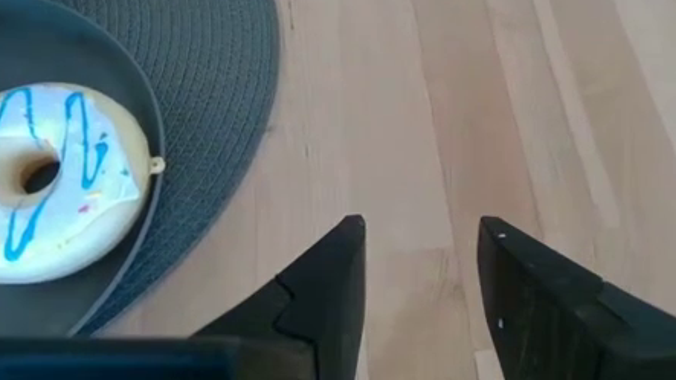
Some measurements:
camera to the cream donut located at <16, 237> distance pls
Answer:
172 millimetres
how much further forward from the gripper tips to the grey plate located at <26, 40>
Answer:
151 millimetres
Camera view: the cream donut located at <16, 237> left or right of the gripper?
Answer:
left
Should the end effector go left or right so it's aligned with the grey plate located at <26, 40>?
Answer:
left
how much up/down does the arm need to go, in the gripper frame, to face the grey plate located at <26, 40> straight on
Answer:
up: 31 millimetres
